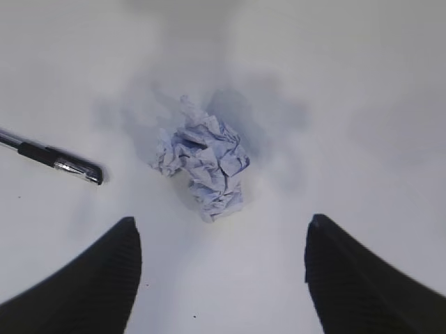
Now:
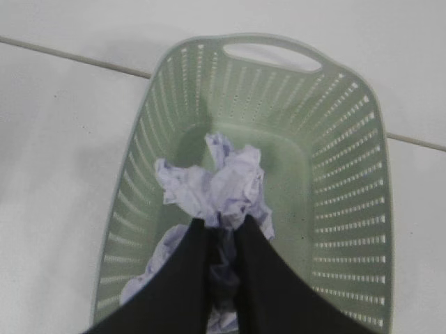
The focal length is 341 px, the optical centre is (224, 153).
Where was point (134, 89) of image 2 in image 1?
out of view
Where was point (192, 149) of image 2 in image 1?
out of view
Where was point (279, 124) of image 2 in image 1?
out of view
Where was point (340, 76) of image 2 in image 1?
out of view
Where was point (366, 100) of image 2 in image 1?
out of view
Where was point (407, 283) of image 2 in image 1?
out of view
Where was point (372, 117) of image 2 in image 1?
out of view
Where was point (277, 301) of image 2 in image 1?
on the gripper
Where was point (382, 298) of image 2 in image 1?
out of view
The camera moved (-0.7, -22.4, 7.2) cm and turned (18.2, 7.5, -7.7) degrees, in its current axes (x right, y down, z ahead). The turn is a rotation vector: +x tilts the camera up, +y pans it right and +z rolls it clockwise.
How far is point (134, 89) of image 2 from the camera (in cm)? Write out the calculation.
Match in image 1: out of view, so can't triangulate
Depth by eye ≈ 30.3 cm
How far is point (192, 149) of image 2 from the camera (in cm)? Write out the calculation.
Match in image 1: out of view, so can't triangulate
Depth by eye ≈ 29.0 cm
